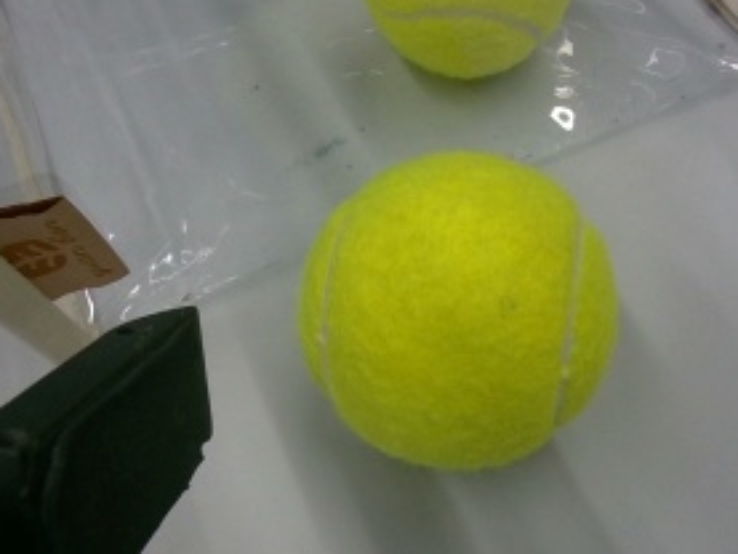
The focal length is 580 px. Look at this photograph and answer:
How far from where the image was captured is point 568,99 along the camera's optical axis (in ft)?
0.622

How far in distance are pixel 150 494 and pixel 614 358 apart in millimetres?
119

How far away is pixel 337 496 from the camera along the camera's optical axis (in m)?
0.142

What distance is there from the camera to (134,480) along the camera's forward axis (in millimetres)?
71

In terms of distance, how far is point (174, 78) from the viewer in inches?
8.33

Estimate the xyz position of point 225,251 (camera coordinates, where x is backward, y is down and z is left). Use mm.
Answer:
(-177, -7, 42)

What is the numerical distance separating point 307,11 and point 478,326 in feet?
0.561

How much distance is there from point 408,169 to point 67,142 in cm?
14.1

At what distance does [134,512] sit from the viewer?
7.0 cm

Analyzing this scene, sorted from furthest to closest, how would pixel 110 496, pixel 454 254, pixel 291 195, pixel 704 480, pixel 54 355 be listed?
pixel 291 195 > pixel 54 355 > pixel 704 480 > pixel 454 254 > pixel 110 496

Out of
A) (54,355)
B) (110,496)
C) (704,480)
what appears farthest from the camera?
(54,355)

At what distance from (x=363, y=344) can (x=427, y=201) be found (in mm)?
27

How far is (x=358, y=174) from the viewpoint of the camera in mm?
185

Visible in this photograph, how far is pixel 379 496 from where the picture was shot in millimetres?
141

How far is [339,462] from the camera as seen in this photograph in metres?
0.146

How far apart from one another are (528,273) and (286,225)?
100mm

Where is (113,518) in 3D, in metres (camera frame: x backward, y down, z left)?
(-0.066, 0.027, 0.028)

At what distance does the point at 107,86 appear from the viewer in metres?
0.213

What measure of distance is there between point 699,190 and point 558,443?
0.303ft

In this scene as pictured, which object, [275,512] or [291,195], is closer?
[275,512]

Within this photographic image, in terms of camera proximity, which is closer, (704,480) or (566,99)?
(704,480)

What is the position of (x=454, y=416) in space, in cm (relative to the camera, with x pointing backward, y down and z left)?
(-9.7, 2.4, -1.5)

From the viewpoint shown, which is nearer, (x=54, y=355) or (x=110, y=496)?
(x=110, y=496)
